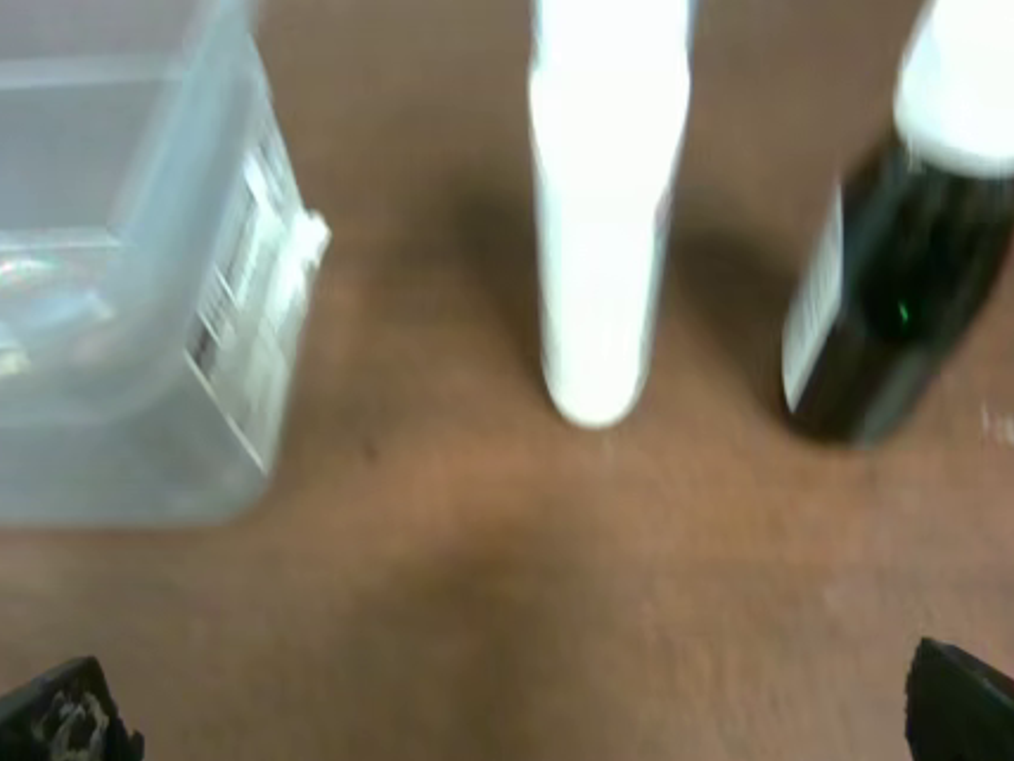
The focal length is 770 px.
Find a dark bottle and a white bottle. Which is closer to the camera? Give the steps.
Dark bottle: pixel (1010, 62), depth ≈ 12.2 cm
White bottle: pixel (610, 79), depth ≈ 14.2 cm
Compare the depths: 12.2 < 14.2
Answer: dark bottle
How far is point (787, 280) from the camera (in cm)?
24.2
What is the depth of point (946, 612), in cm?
18.5
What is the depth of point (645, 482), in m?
0.21
